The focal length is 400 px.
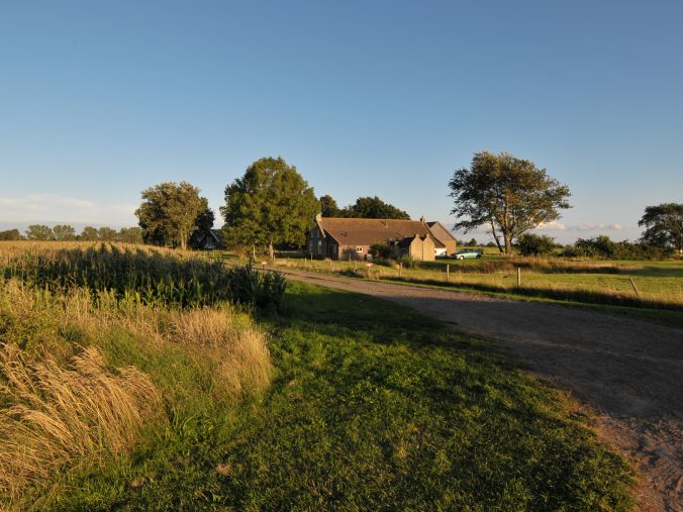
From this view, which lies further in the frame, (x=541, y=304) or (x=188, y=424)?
(x=541, y=304)

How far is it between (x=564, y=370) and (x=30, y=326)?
860 centimetres

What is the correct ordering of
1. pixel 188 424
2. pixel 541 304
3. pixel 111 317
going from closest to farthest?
pixel 188 424
pixel 111 317
pixel 541 304

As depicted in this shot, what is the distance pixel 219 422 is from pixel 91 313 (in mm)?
5206

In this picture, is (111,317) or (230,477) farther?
(111,317)

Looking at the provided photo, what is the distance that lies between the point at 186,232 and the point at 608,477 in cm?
6982

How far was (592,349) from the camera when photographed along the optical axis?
8.51 meters

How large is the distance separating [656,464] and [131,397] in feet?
19.2

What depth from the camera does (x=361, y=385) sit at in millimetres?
6432

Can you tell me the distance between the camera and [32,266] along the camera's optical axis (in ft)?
43.1

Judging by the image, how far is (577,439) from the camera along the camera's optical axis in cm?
450

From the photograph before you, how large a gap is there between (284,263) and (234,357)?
3578cm

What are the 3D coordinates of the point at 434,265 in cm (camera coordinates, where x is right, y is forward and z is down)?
(989, 4248, 96)

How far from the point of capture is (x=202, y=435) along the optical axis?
16.4 ft

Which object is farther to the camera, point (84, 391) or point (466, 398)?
point (466, 398)

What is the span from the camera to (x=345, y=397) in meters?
6.02

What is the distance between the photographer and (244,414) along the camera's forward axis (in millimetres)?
5512

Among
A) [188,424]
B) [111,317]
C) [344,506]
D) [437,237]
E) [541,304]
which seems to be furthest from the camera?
[437,237]

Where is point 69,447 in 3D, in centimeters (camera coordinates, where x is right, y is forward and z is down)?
(-288, 439, 203)

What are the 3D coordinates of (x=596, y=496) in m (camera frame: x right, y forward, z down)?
(2.19, 3.45, 2.06)

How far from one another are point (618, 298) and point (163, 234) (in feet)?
218

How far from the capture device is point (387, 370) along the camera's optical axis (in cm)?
716

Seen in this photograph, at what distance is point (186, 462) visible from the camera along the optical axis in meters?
4.39
